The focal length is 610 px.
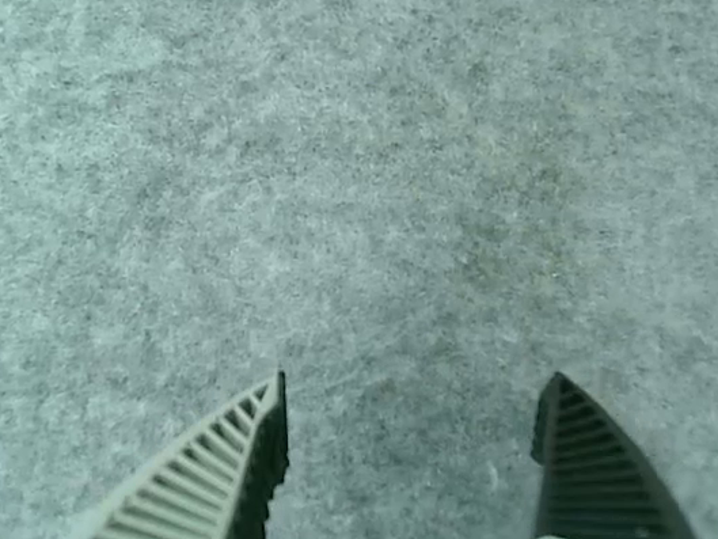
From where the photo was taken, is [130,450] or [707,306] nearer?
[130,450]

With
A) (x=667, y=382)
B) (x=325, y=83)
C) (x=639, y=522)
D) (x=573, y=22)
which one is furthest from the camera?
(x=573, y=22)

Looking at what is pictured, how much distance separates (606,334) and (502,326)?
3.4cm

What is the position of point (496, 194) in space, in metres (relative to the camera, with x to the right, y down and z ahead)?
(0.047, -0.026, 0.211)

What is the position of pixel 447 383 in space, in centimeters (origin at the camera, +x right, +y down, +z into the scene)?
(2.7, 3.5, 18.9)

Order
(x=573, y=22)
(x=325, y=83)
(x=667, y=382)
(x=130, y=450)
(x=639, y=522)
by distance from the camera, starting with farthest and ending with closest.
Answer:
(x=573, y=22)
(x=325, y=83)
(x=667, y=382)
(x=130, y=450)
(x=639, y=522)

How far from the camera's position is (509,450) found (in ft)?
0.607

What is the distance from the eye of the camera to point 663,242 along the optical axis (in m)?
0.213

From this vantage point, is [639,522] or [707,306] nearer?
[639,522]

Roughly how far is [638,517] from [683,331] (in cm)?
14.0

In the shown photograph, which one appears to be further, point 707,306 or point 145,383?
point 707,306

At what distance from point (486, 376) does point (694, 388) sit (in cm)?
6.8

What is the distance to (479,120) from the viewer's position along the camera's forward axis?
22.0cm

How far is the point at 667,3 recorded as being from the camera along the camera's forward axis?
24.6 centimetres

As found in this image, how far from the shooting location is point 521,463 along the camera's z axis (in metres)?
0.184

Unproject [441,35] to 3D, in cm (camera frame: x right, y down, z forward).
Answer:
(3.1, -8.6, 22.9)

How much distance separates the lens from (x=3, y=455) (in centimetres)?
17.0

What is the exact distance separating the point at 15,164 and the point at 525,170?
0.554ft

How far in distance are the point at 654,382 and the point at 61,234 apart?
0.193m

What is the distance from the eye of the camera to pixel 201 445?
0.101m

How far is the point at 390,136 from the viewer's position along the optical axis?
214 millimetres

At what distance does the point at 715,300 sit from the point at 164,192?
18.6 centimetres

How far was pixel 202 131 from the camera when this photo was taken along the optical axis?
0.206 metres
